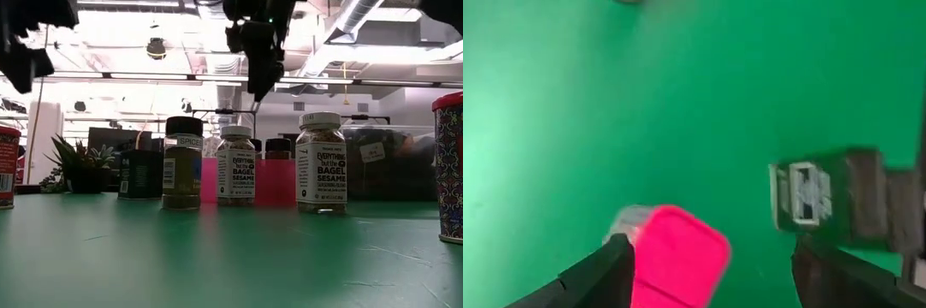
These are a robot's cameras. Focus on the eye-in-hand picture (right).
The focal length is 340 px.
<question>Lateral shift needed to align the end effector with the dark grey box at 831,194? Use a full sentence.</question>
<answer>Compared with the fingertips, the dark grey box at 831,194 sits off to the side by 8.9 centimeters to the right.</answer>
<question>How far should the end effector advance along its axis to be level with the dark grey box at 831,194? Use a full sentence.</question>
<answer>Moving straight along its axis, the tool tip reaches the level of the dark grey box at 831,194 after 11.3 centimeters.</answer>
